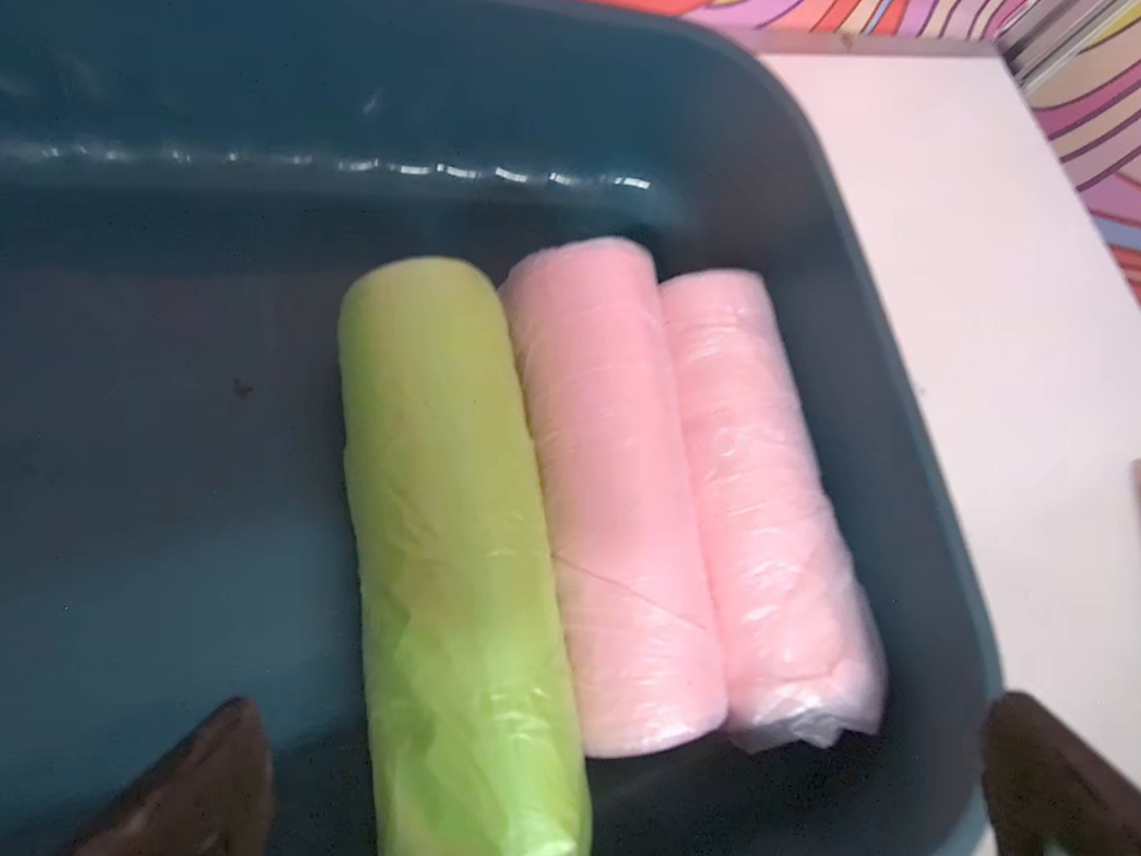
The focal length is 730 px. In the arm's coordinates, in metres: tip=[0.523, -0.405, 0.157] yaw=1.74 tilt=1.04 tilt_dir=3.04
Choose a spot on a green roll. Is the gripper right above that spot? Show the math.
Green roll: pixel (472, 710)
Going straight down, the gripper lands at: (454, 754)
Error right in the image ~ 0.003 m
Error up in the image ~ 0.009 m
Image right, in the arm's axes = (cos(yaw), sin(yaw)) = (cos(1.74), sin(1.74)) = (-0.168, 0.986)
Image up, in the arm's axes = (-sin(yaw), cos(yaw)) = (-0.986, -0.168)
Move = error right * image right + error up * image up = 0.003 * (-0.168, 0.986) + 0.009 * (-0.986, -0.168) = (-0.009, 0.001) m
Goal = tip + move = (0.523, -0.405) + (-0.009, 0.001) = (0.514, -0.404) m
Distance to move = sqrt((-0.009)**2 + 0.001**2) = 0.009 m
Lined up (within 0.02 m)? 0.009 < 0.02, so yes
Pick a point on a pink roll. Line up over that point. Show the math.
Pink roll: pixel (581, 292)
Going straight down, the gripper lands at: (454, 754)
Error right in the image ~ 0.025 m
Error up in the image ~ 0.116 m
Image right, in the arm's axes = (cos(yaw), sin(yaw)) = (cos(1.74), sin(1.74)) = (-0.168, 0.986)
Image up, in the arm's axes = (-sin(yaw), cos(yaw)) = (-0.986, -0.168)
Move = error right * image right + error up * image up = 0.025 * (-0.168, 0.986) + 0.116 * (-0.986, -0.168) = (-0.119, 0.005) m
Goal = tip + move = (0.523, -0.405) + (-0.119, 0.005) = (0.404, -0.400) m
Distance to move = sqrt((-0.119)**2 + 0.005**2) = 0.119 m
Lined up to begin with (within 0.02 m)? 0.119 >= 0.02, so no
